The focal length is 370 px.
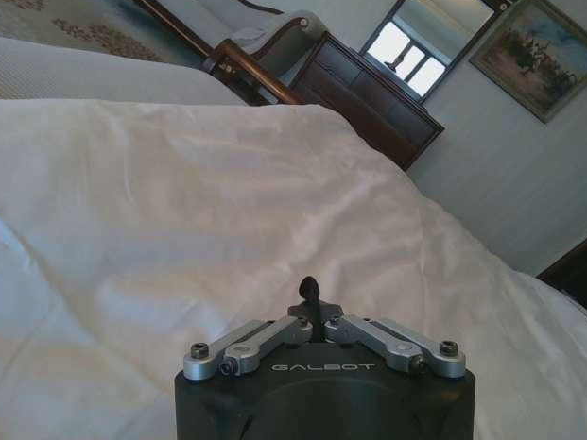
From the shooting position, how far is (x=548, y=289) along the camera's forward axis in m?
1.373

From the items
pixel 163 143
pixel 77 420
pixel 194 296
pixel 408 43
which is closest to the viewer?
pixel 77 420

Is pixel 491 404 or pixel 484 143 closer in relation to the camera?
pixel 491 404

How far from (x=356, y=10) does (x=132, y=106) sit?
10.313 feet

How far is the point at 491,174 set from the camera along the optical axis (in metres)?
3.153

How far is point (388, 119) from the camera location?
280.8cm

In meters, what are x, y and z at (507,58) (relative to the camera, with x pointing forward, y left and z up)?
(2.881, -1.644, 1.247)

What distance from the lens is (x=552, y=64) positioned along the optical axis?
2.822m

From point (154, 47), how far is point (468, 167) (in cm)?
268.4

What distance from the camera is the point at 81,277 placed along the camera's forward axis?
0.751 ft

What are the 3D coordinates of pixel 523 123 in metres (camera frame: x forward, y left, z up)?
(2.984, -1.835, 0.774)

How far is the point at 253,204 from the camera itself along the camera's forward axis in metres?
0.458

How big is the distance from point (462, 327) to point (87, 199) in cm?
56.1

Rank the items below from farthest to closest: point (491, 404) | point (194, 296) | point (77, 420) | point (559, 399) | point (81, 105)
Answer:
point (559, 399), point (491, 404), point (81, 105), point (194, 296), point (77, 420)

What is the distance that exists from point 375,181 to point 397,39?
2.558 m

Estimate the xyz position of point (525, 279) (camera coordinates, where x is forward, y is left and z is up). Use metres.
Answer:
(1.404, -0.876, -0.224)

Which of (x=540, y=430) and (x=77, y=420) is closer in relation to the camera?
(x=77, y=420)

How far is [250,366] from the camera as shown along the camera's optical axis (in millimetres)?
119

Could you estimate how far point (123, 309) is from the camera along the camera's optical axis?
9.33 inches

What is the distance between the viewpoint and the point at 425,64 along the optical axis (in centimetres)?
302.8

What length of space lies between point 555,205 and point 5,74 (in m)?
3.624

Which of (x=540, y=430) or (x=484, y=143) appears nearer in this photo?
(x=540, y=430)

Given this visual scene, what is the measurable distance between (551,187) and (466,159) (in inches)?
27.87
